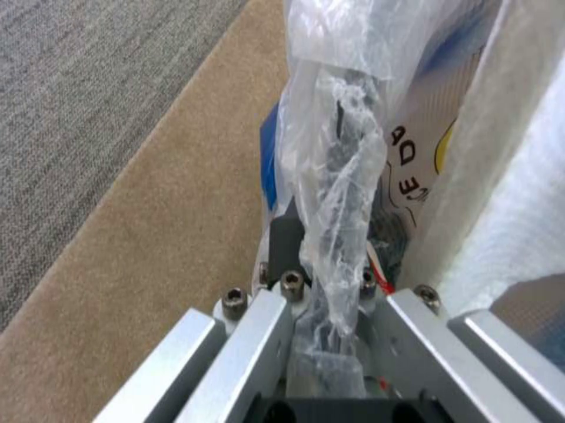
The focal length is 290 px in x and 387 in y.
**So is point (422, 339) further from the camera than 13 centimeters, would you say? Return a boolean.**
False

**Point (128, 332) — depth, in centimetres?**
34.2

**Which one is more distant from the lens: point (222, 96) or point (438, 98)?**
point (222, 96)

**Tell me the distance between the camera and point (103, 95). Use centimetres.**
44.9

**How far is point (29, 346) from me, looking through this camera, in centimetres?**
31.0

